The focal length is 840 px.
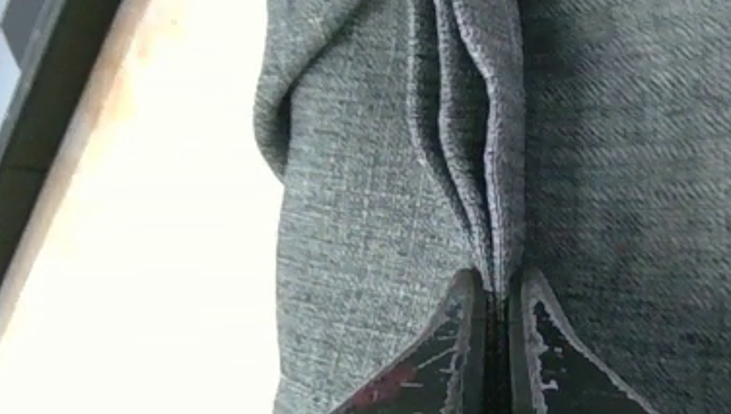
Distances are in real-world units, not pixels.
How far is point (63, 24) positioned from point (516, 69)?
0.222 m

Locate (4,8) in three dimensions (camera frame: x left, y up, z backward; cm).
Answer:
(13.8, 7.8, -35.6)

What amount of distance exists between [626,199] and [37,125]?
0.864ft

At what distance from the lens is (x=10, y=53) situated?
1.135ft

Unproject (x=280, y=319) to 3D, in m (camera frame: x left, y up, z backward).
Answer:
(0.018, -0.025, -0.196)

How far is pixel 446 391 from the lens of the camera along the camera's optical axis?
0.300ft

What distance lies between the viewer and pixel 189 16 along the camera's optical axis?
286 mm

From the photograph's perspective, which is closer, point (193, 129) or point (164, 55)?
point (193, 129)

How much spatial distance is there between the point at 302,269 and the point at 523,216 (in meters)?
0.064

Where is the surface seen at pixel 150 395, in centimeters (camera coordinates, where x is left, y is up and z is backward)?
(6.4, -5.8, -27.9)

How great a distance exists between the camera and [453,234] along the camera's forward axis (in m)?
0.162

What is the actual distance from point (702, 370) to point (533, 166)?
0.049 m

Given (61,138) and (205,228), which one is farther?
(61,138)

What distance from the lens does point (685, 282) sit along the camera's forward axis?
128mm

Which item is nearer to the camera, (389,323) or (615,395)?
(615,395)

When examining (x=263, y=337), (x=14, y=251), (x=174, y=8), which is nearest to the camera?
(x=263, y=337)

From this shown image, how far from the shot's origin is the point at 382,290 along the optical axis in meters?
0.174

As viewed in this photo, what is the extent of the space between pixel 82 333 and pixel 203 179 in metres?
0.089

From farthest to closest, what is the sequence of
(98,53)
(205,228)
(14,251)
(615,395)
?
1. (14,251)
2. (98,53)
3. (205,228)
4. (615,395)

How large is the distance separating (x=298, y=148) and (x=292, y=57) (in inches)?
0.79

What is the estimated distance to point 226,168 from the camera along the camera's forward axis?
0.259 metres

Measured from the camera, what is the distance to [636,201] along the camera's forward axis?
137 mm

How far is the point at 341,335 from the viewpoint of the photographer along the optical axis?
0.182 meters
